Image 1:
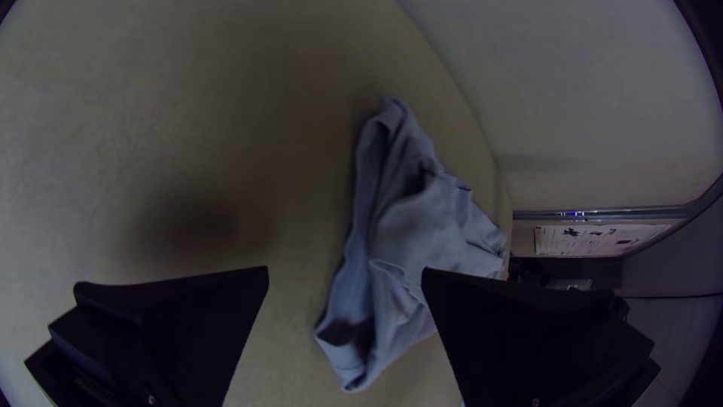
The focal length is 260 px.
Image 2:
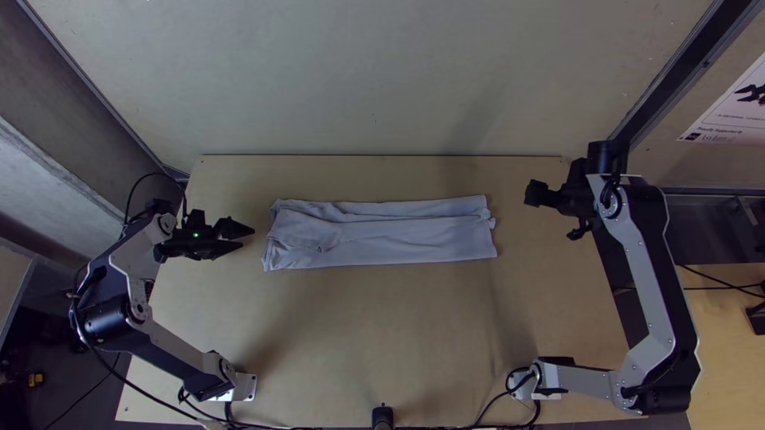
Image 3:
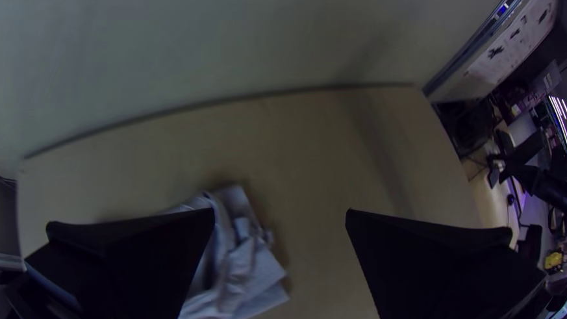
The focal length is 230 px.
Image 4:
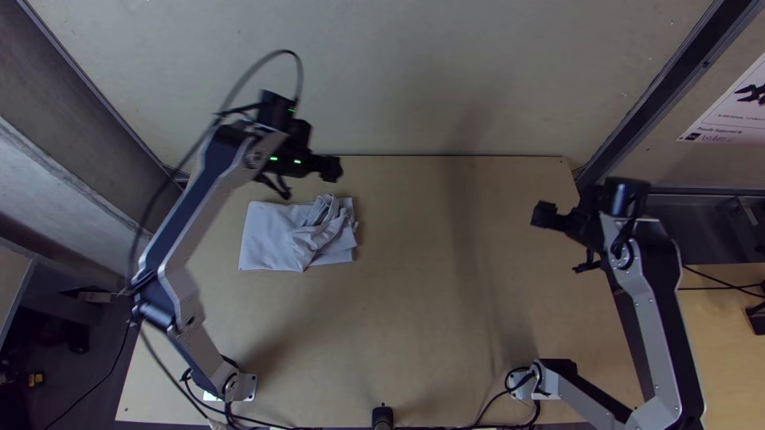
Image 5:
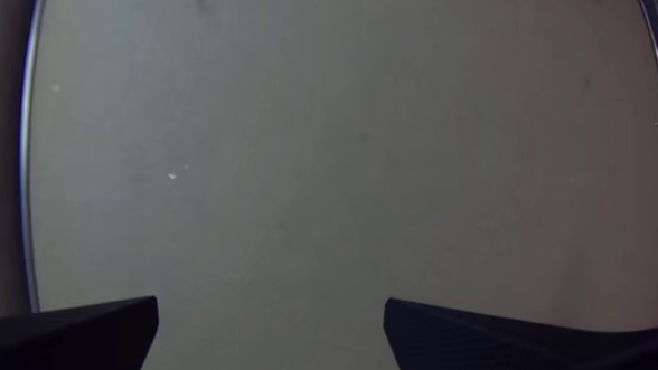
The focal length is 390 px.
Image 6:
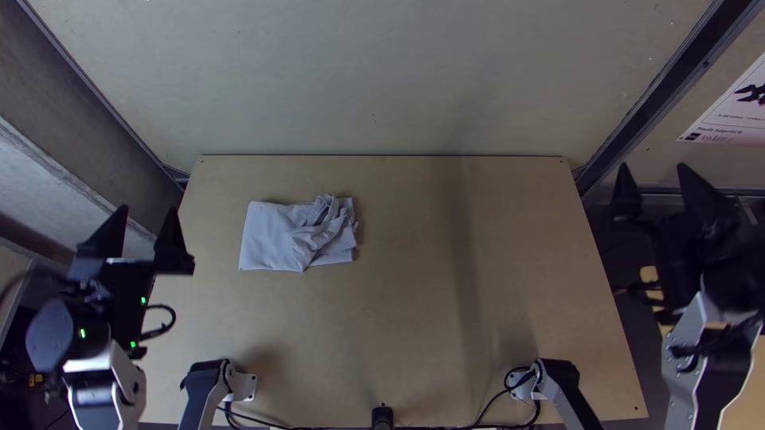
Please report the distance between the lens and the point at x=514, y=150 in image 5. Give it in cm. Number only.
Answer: 65.8
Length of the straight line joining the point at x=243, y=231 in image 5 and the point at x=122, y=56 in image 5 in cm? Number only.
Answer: 36.6
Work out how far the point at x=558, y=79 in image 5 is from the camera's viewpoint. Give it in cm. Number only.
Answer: 68.1
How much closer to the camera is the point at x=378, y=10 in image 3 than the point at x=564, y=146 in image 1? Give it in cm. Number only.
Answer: 11.9
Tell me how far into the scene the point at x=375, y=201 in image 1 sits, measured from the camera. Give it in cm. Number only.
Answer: 18.4
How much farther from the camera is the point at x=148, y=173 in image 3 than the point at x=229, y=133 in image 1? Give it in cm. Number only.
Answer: 20.7
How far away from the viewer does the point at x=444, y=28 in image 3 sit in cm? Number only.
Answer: 42.0
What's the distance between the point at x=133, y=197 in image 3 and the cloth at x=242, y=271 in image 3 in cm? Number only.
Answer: 21.0
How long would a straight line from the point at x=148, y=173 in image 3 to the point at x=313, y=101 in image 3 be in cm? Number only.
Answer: 36.5
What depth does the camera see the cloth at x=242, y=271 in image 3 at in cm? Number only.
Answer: 30.8
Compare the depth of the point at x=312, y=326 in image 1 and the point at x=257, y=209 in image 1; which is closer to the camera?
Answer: point at x=257, y=209 in image 1
